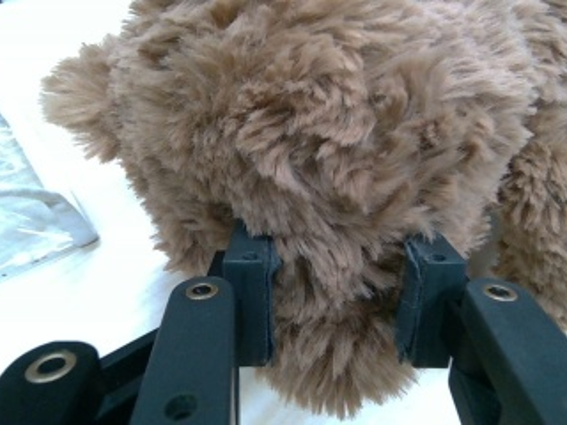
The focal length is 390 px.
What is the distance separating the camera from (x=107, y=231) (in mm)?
212

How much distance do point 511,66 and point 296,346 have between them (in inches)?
3.18

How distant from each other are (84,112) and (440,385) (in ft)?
0.62

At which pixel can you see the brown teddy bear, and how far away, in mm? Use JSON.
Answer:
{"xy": [344, 133], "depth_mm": 76}

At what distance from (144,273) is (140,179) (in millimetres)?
103

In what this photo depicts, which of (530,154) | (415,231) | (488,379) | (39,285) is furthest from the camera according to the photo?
(39,285)

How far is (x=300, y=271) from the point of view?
0.09 m

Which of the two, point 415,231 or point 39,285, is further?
point 39,285

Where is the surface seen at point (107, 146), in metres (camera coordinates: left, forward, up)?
(0.050, 0.111, 0.019)

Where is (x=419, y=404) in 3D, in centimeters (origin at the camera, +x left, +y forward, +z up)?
(-6.3, 17.7, -9.0)

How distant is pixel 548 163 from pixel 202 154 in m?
0.10

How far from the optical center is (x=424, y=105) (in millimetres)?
77

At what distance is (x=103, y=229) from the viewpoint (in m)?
0.21

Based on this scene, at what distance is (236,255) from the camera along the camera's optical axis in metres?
0.08

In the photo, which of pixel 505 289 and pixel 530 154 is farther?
pixel 530 154

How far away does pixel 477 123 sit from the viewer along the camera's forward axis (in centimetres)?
8.0

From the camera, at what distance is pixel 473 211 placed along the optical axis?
9.4 cm

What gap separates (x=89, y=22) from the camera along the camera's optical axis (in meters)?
0.32
